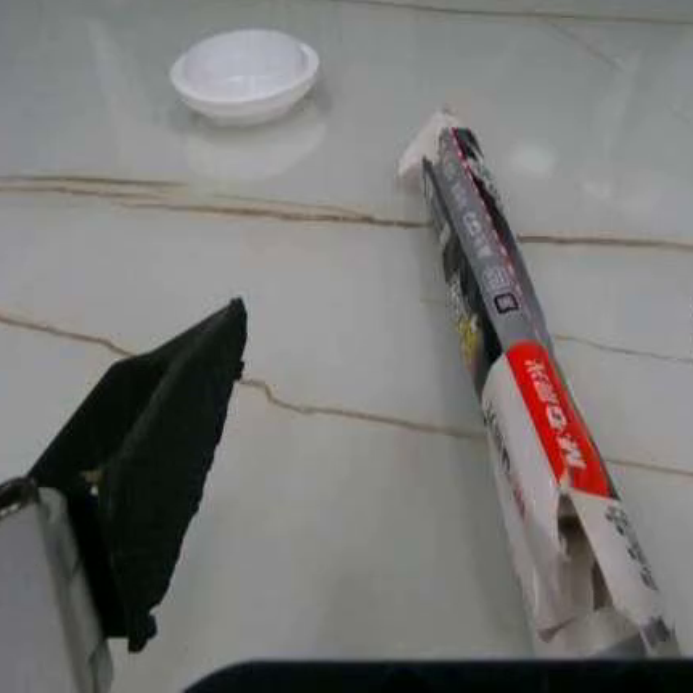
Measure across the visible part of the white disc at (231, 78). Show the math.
Actual size ≈ 9.2 cm
Edge pixels: (173, 85), (320, 68)
Size in the image = √((320 - 173)² + (85 - 68)²) = 148 px
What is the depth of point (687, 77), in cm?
36.8
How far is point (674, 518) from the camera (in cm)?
15.3
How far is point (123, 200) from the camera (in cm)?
27.4
